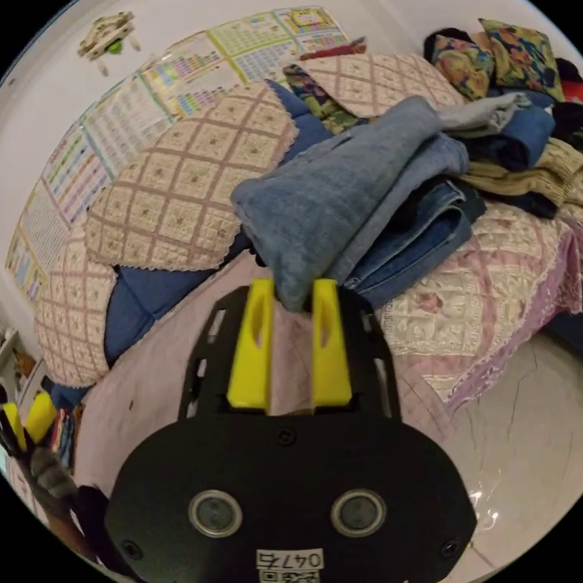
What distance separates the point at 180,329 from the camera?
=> 68.6 centimeters
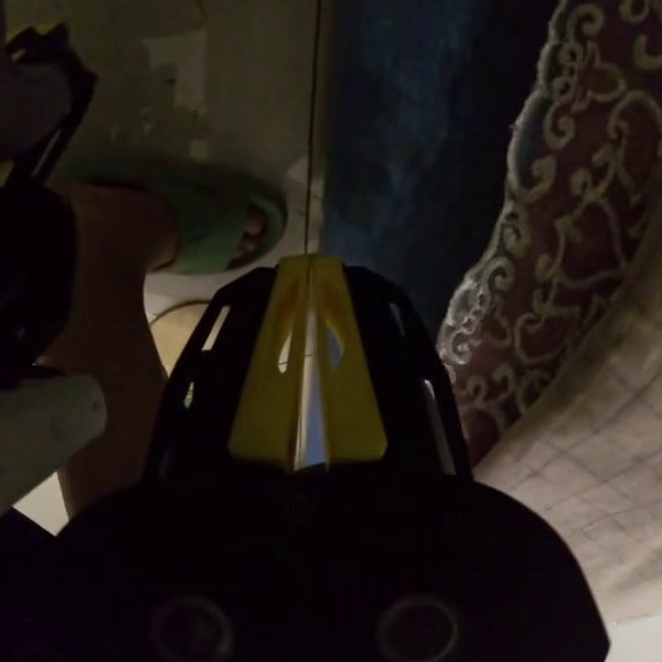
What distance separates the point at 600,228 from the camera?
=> 13.7 centimeters
